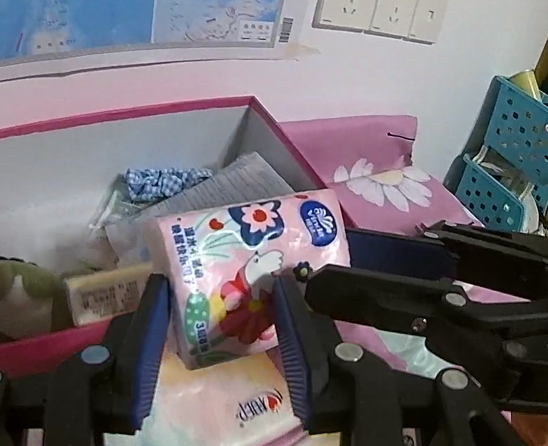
What's the depth to the spot at pixel column 443, row 106? Measure in inches. A rough figure will do. Leave out the unit.
25
What's the depth to the pink box near column 12, row 358? Measure in inches. A rough figure will do. Leave out the unit.
6
What's the depth to the green plush toy near column 12, row 296? Measure in inches. A rough figure will do. Leave out the unit.
7
What's the depth to the spot at pixel column 233, row 28? Measure in inches. A rough figure will do. Leave out the unit.
12
What's the depth to the spot at pixel column 136, row 227? Measure in inches. A rough figure will do. Leave out the unit.
11
